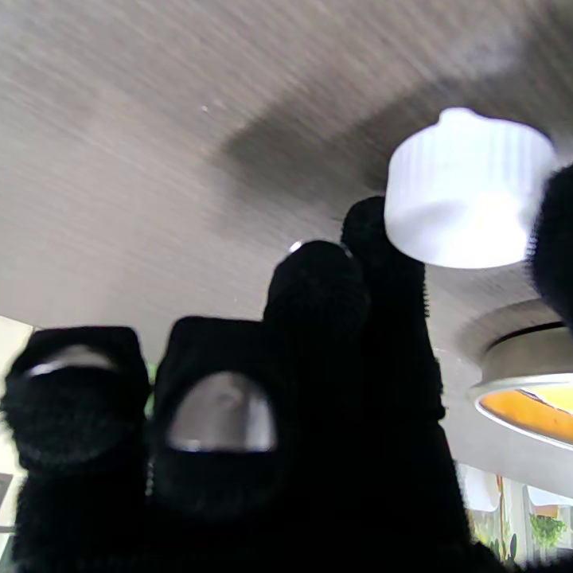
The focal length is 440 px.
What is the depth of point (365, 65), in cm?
7.5
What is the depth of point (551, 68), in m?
0.069
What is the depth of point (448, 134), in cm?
8.0
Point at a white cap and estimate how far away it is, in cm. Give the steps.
Position in the image: (472, 165)
Opposite edges: (444, 266), (485, 118)
Size in pixels = sqrt((485 - 444)^2 + (266 - 118)^2) = 154 px
Real size: about 2.9 cm
Depth = focal length * real size / size in pixels = 440 * 2.9 / 154 = 8.3 cm
